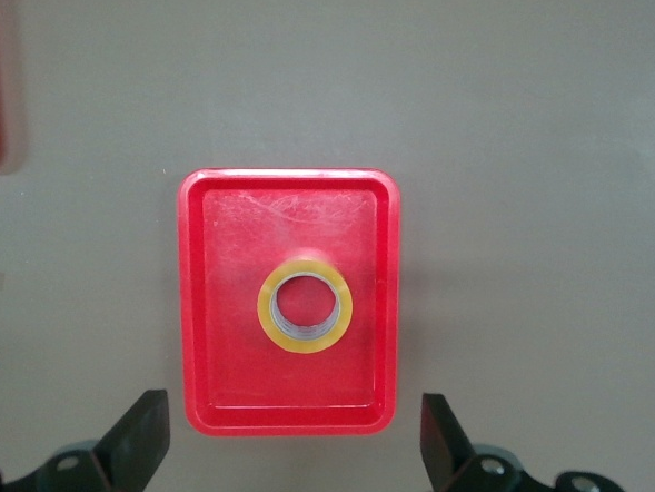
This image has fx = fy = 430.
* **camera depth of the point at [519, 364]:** 23 in.
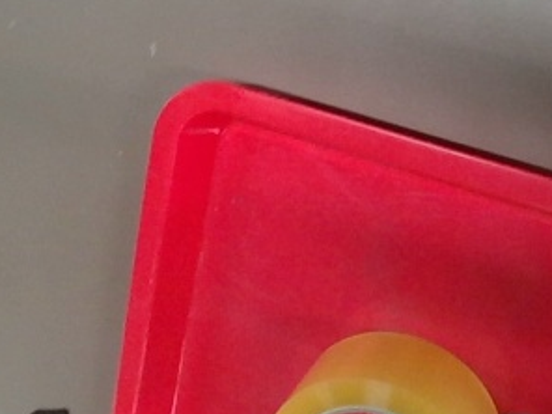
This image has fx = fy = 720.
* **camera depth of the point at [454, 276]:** 14 in.
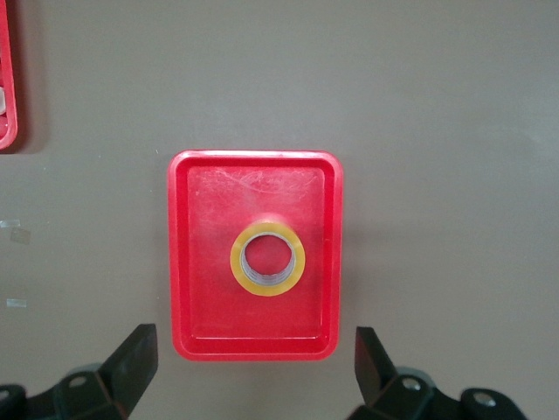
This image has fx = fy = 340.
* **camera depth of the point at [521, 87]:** 21 in.
